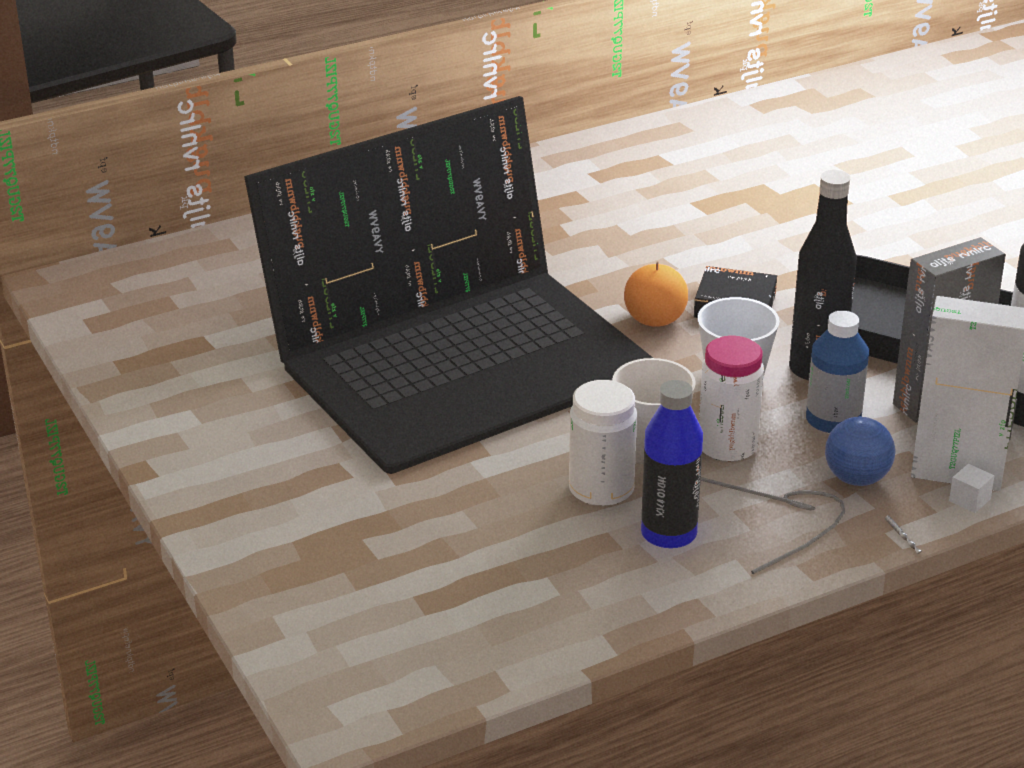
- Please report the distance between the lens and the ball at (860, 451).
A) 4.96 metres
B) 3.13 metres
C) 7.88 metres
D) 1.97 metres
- D)
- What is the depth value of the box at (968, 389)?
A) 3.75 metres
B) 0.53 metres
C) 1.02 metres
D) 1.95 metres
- D)
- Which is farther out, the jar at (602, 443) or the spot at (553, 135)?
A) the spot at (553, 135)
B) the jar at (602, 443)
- A)
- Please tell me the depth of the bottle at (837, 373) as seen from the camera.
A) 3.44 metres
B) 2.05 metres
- B)
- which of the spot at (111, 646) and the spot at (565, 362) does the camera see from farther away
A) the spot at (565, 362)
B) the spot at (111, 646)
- B)
